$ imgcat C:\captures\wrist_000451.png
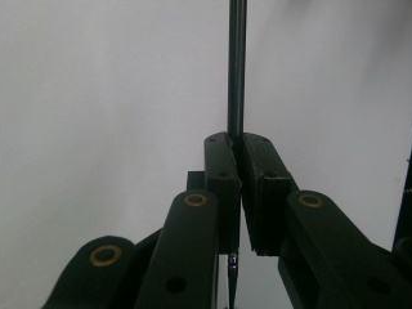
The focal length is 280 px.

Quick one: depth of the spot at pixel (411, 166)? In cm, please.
21.9 centimetres

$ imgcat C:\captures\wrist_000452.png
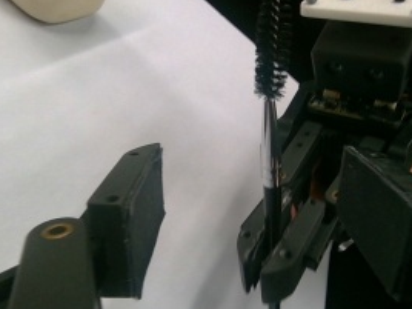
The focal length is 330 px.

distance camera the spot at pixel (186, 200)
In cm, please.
24.7 centimetres

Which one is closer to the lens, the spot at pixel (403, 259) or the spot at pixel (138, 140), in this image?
the spot at pixel (403, 259)

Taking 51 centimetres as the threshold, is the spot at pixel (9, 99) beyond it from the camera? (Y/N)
N

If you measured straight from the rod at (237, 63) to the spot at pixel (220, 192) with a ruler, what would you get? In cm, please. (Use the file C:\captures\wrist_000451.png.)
5.2 centimetres

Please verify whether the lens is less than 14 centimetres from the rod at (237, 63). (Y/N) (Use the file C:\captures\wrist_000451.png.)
Y

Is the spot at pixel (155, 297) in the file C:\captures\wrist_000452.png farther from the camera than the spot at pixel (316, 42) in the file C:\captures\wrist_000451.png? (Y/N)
N

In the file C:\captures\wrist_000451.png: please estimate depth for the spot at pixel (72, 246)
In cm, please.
16.0 centimetres

